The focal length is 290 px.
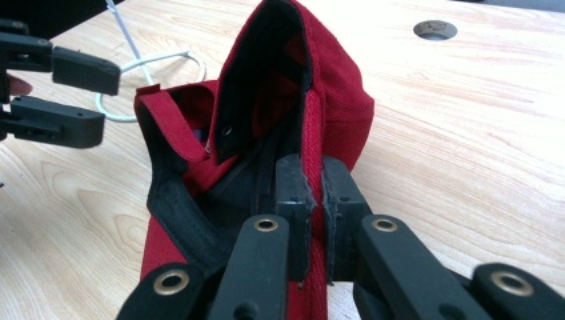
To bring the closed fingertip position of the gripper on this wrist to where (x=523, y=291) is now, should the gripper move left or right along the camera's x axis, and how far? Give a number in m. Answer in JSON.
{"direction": "right", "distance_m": 0.035}

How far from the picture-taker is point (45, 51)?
0.607ft

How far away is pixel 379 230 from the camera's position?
0.227ft

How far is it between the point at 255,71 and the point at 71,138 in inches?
4.37

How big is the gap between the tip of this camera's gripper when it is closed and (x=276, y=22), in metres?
0.094

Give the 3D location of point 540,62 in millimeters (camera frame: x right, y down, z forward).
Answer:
(261, -100, 290)

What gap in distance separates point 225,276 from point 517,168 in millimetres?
251

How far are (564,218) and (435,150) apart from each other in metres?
0.090

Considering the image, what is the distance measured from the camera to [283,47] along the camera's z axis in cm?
17.3

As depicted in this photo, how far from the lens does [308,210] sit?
8.2cm

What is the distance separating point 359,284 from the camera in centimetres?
7.5

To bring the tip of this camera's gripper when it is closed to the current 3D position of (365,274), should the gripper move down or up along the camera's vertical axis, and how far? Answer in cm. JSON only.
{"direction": "down", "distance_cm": 1.9}

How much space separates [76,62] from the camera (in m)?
0.191

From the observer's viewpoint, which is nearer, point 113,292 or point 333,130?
point 333,130

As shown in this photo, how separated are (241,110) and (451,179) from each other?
0.543ft

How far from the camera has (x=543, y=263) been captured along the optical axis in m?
0.176

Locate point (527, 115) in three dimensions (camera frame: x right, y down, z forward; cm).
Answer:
(21.4, -4.0, 24.9)

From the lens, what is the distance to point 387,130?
0.260m

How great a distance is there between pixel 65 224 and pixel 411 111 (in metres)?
0.319

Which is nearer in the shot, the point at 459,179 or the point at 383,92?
the point at 459,179

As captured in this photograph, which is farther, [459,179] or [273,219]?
[459,179]

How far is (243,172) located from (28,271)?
0.177 m

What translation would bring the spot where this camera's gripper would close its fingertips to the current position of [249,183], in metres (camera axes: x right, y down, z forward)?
(-0.034, 0.009, 0.115)

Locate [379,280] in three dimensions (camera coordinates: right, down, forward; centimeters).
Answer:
(2.0, 2.5, 6.0)

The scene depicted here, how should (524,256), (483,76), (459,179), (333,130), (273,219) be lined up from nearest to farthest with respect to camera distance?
(273,219)
(333,130)
(524,256)
(459,179)
(483,76)

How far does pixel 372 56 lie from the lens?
332 mm

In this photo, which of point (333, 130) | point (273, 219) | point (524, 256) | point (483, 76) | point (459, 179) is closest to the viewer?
point (273, 219)
